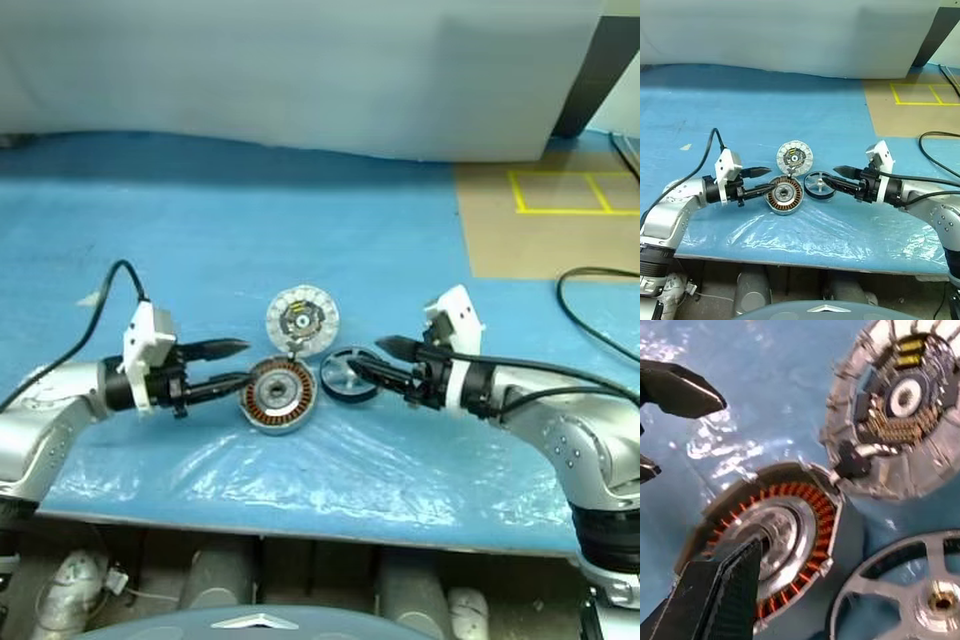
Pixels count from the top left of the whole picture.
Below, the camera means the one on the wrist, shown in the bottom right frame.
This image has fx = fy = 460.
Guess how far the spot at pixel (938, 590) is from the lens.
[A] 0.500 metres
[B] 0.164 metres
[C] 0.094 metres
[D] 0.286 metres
B
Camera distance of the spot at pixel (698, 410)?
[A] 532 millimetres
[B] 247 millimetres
B
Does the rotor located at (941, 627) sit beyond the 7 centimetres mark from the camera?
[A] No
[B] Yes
B
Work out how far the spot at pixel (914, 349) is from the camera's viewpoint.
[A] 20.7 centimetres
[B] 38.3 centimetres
A
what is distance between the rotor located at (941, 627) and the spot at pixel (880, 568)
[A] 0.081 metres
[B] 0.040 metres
B
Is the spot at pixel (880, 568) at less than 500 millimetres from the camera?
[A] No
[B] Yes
B
